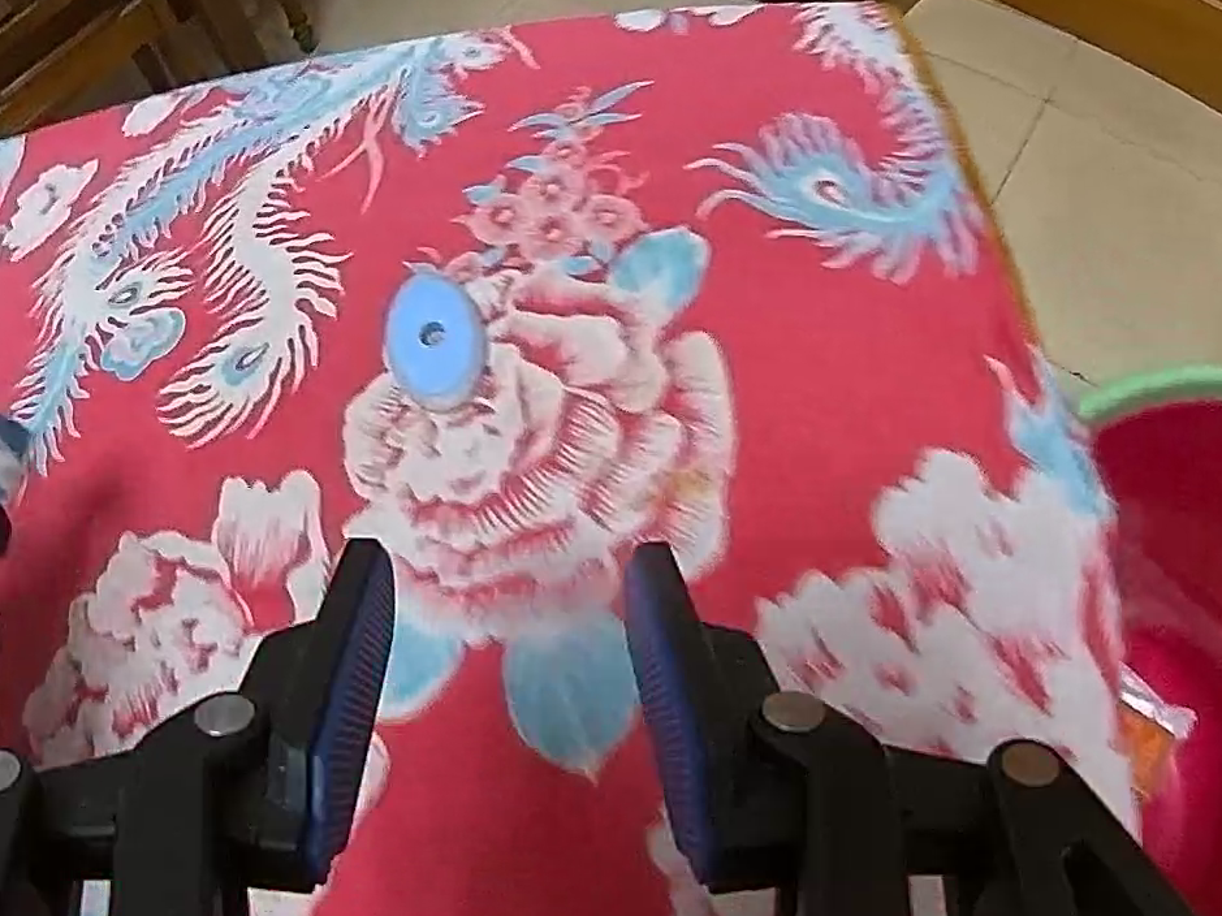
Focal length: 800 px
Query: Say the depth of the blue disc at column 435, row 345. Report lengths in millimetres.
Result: 245 mm
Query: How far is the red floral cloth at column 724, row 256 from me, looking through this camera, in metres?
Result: 0.240 m
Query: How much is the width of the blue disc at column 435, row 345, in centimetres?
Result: 3.2 cm
